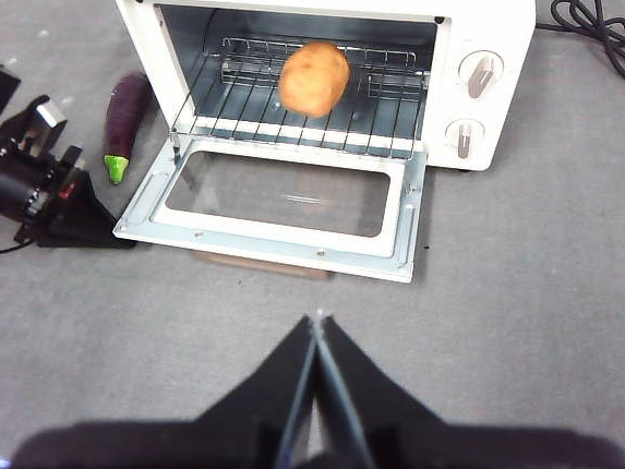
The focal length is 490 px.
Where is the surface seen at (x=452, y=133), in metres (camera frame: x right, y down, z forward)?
(0.139, -0.101, 0.487)

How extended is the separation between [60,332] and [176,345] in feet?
0.372

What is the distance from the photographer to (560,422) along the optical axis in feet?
1.315

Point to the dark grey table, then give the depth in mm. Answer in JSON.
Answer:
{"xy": [530, 300], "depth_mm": 464}

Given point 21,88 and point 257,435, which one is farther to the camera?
point 21,88

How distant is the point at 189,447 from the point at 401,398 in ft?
0.148

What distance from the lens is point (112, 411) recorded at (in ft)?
1.403

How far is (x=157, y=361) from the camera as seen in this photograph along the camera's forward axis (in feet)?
1.482

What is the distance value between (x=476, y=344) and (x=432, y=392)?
0.062 m

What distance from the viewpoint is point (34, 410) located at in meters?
0.431

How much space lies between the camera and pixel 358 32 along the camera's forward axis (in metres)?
0.571

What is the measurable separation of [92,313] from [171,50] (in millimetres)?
267

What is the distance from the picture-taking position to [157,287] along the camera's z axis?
0.498 metres

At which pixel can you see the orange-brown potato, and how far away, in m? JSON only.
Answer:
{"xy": [314, 77], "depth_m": 0.464}

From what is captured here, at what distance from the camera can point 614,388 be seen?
1.357 ft

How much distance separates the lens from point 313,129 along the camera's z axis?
1.760 feet

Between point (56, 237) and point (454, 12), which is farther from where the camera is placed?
point (56, 237)

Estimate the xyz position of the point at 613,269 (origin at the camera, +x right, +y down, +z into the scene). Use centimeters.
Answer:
(29.3, 3.5, 47.7)

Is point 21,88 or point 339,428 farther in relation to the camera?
point 21,88

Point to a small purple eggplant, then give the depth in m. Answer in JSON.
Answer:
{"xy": [128, 119], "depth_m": 0.603}
